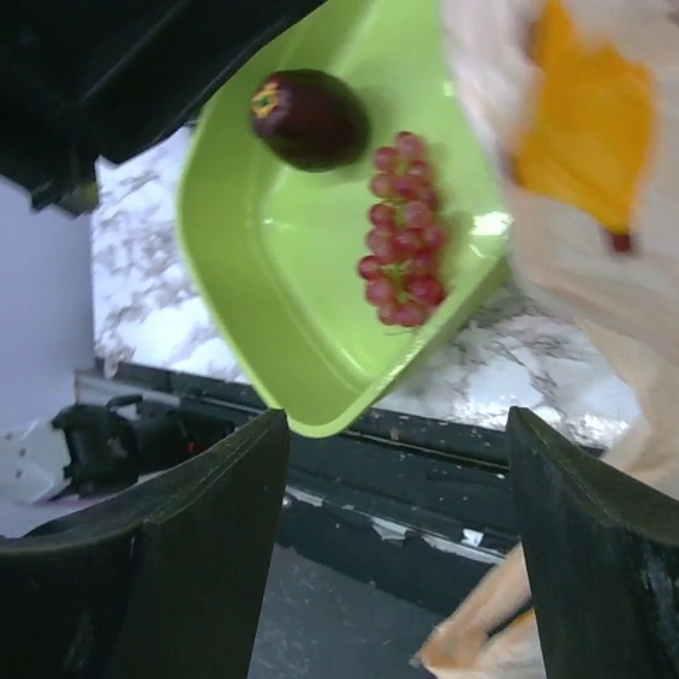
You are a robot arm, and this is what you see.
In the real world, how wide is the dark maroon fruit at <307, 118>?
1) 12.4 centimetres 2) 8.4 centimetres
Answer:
2)
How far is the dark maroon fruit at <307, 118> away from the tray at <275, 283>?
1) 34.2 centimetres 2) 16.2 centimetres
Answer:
2)
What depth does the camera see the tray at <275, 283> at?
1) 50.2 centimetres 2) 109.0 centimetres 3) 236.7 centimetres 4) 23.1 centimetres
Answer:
1)
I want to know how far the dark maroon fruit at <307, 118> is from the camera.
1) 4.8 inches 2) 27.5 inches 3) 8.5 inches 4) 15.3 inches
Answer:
4)
